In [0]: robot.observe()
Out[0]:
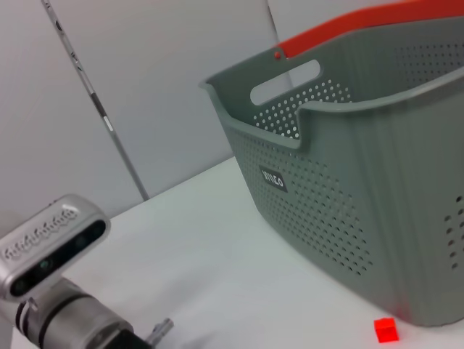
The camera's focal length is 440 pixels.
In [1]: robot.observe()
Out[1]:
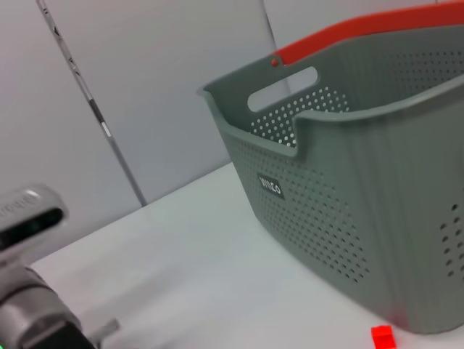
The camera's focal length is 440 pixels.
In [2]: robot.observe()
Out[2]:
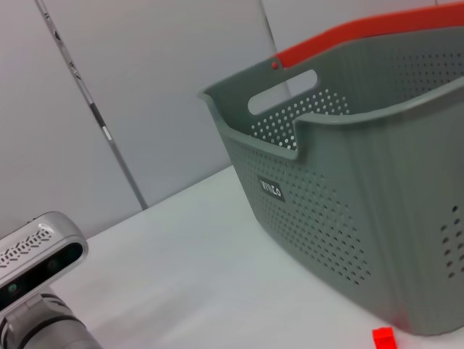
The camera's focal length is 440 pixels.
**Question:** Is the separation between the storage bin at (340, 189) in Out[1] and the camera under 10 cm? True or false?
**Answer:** False.

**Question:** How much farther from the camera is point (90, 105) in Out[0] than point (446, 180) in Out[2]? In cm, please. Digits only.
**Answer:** 48.0

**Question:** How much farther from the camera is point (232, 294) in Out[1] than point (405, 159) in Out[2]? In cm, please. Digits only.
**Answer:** 22.2

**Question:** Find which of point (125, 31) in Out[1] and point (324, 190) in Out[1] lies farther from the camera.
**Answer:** point (125, 31) in Out[1]

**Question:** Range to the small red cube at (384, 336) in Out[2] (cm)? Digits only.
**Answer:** 34.9

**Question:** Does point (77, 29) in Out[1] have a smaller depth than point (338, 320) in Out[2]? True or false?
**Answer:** False.

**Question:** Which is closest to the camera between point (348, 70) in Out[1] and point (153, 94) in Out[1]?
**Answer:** point (348, 70) in Out[1]

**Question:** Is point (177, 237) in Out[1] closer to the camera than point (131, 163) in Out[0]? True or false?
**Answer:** True.

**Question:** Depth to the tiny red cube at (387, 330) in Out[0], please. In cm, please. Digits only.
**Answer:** 34.9

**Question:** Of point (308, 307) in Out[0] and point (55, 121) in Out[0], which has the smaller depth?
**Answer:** point (308, 307) in Out[0]

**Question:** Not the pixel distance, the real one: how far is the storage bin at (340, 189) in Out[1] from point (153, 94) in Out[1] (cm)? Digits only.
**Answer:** 55.2

